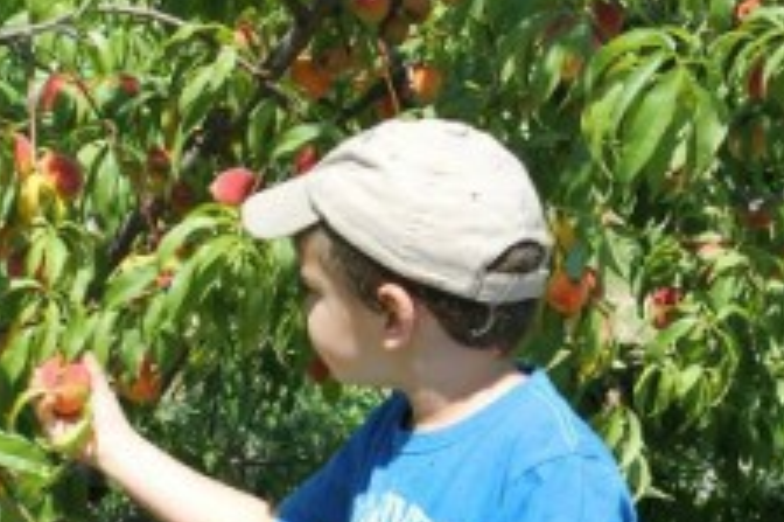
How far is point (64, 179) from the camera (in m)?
2.33
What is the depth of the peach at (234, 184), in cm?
235.0
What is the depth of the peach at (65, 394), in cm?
205.3
